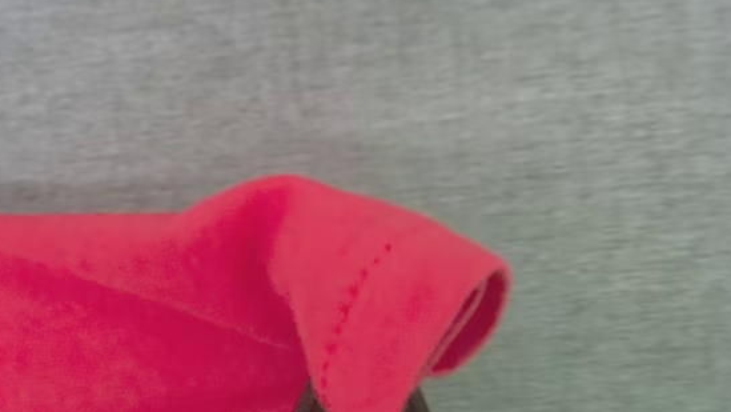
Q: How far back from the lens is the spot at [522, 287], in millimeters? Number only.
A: 116
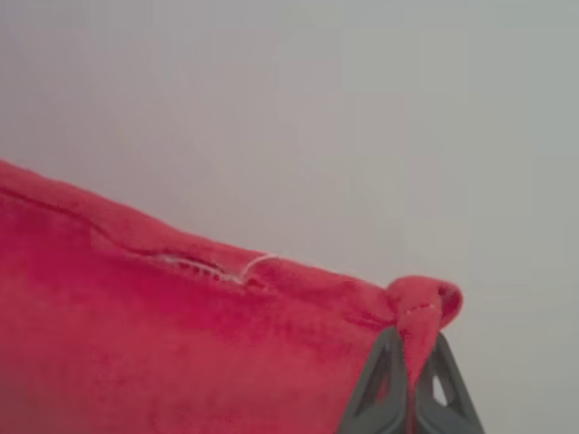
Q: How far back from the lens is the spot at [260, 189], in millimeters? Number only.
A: 255
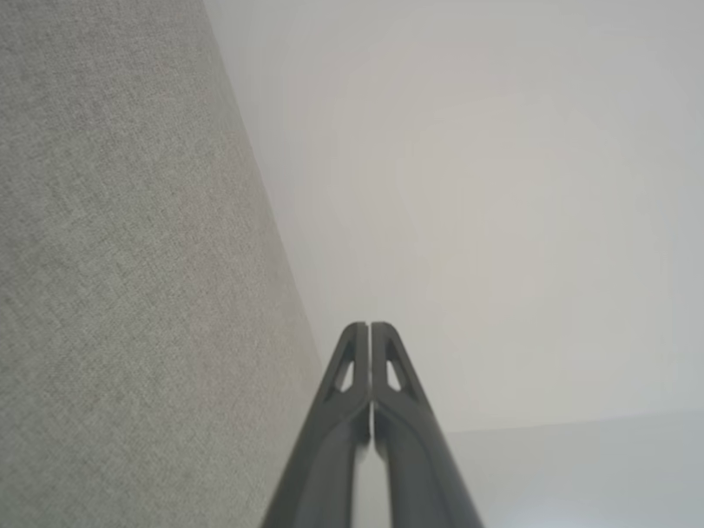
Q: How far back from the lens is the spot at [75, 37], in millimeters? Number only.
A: 175
